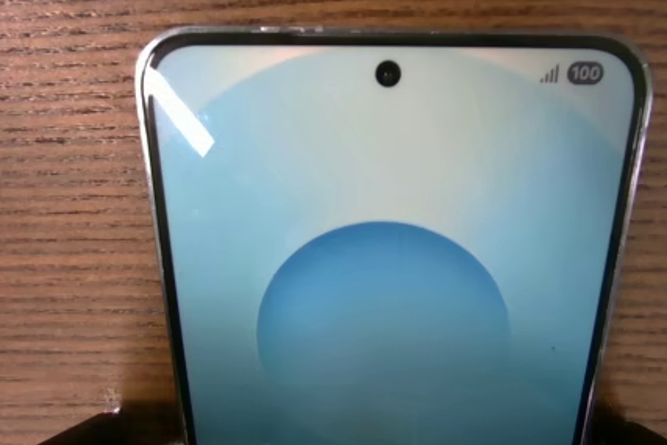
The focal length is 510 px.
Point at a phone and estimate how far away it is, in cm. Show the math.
Position in the image: (392, 170)
Opposite edges: (164, 286), (613, 286)
Apparent size = 613 - 164 = 449 px
True size ≈ 7.1 cm
Distance from the camera = focal length · true size / apparent size = 510 · 7.1 / 449 = 8.1 cm
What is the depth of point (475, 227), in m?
0.077
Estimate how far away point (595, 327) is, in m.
0.082
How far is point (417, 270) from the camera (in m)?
0.079
